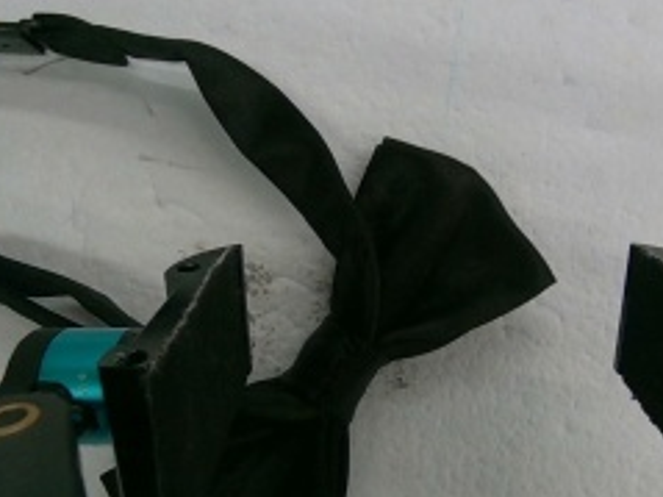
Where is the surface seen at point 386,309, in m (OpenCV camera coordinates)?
(0.011, 0.012, 0.116)

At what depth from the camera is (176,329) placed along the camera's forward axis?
0.237 feet

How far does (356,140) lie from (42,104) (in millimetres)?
70

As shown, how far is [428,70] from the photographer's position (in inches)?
5.52

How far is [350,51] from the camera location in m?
0.14

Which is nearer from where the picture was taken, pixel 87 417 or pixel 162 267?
pixel 87 417

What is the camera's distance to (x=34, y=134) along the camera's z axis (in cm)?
13.8

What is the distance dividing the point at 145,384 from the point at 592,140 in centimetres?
11.6

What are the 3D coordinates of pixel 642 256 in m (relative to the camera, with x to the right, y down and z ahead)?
(0.049, 0.001, 0.091)

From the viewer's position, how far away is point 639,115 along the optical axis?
0.455 ft

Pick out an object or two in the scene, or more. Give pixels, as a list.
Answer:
- black bow tie (395, 276)

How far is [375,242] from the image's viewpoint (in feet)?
0.39

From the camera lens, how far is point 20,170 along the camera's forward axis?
0.448 ft

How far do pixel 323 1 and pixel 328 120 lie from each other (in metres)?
0.03

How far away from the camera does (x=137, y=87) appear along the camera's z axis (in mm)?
139

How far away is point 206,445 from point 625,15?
136mm

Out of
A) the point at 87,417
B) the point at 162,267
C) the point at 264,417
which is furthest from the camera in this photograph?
the point at 162,267
